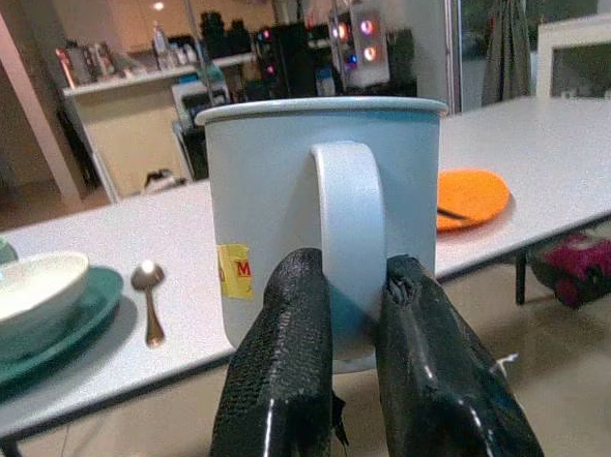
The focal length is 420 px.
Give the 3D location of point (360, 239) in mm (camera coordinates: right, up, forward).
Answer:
(11, -2, 82)

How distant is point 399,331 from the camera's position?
7.1 cm

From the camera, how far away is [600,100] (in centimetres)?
93.2

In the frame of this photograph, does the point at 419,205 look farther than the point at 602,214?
No

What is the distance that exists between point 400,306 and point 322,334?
0.66 inches

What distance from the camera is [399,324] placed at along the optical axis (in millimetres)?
73

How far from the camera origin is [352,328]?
0.283 ft

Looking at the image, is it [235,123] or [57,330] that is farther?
[57,330]

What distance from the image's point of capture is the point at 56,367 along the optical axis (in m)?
0.39

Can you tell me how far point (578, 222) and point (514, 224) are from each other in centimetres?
6.6

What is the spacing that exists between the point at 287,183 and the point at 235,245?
1.12 inches

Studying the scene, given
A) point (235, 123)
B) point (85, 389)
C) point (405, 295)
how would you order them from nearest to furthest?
point (405, 295)
point (235, 123)
point (85, 389)

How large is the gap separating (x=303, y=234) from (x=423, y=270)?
0.03 meters

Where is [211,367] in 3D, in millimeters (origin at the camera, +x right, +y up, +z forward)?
(-82, -123, 371)

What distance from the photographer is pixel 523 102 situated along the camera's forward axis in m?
1.06

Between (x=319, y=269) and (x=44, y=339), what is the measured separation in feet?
1.26

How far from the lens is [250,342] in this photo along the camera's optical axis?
6.8 centimetres

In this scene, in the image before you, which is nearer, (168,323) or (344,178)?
(344,178)

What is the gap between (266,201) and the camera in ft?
0.36

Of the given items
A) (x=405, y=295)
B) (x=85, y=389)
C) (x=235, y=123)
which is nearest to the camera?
(x=405, y=295)

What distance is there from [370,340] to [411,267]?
18 millimetres

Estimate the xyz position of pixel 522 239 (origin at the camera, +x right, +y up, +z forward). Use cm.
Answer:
(23.4, -1.2, 44.7)

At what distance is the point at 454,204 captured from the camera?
1.813ft
